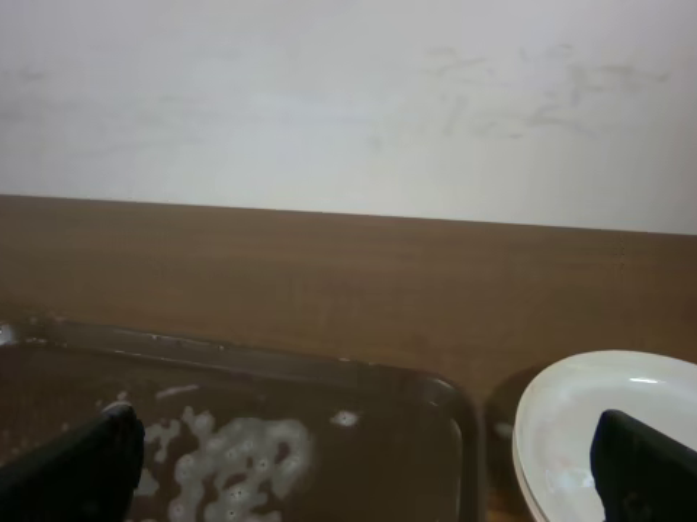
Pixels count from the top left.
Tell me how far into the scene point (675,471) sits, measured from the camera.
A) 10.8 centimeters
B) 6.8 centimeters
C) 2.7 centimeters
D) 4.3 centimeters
B)
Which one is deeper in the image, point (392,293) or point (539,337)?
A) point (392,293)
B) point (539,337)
A)
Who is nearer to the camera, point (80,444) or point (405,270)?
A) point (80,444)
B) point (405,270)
A)
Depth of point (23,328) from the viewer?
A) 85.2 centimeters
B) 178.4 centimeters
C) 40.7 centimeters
C)
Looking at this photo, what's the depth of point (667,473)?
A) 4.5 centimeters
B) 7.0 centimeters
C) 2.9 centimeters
B)
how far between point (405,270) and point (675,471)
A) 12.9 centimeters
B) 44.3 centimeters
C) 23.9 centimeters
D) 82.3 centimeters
B)
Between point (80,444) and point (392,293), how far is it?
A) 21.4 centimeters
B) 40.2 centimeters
B)
